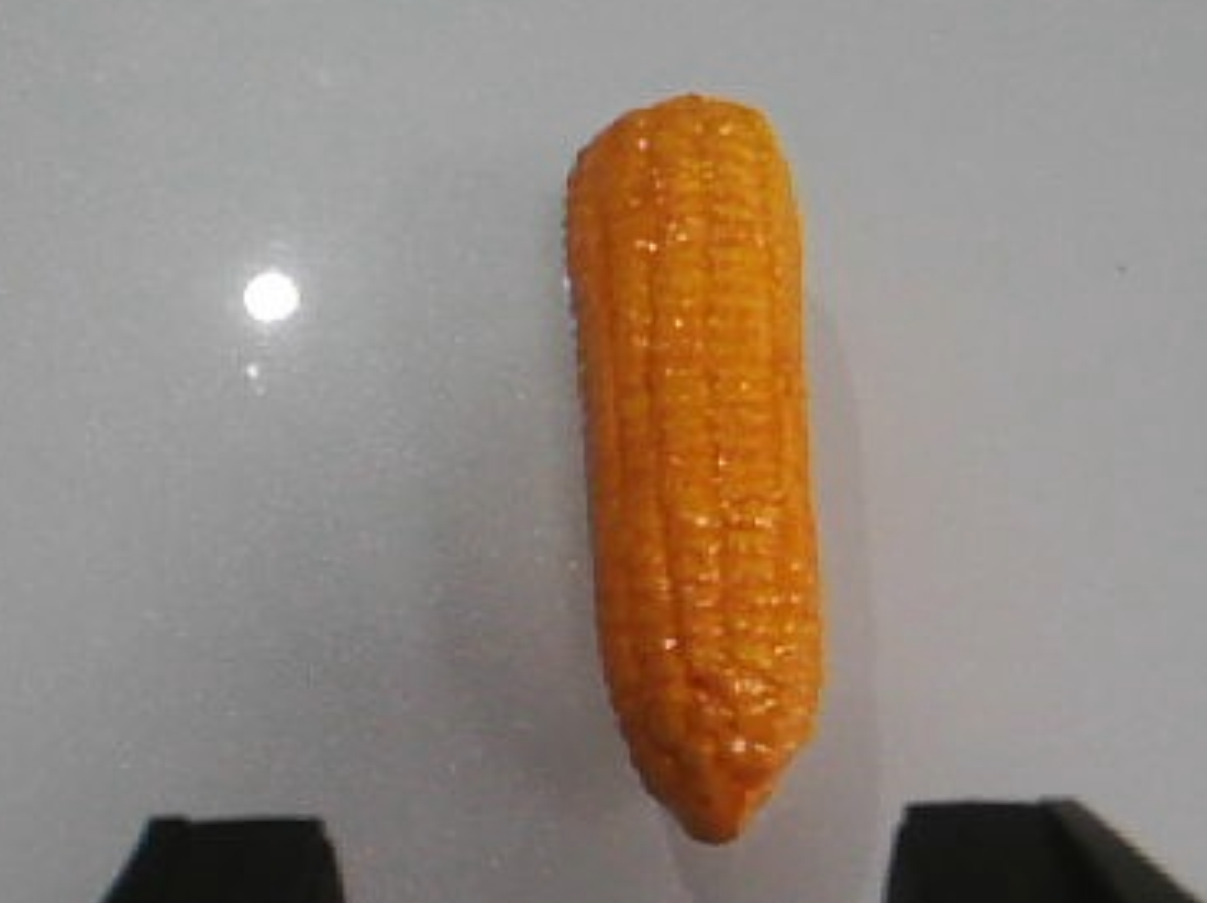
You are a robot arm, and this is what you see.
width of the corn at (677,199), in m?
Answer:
~0.037 m
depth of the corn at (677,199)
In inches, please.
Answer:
~11.2 in
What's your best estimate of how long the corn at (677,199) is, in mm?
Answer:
~132 mm
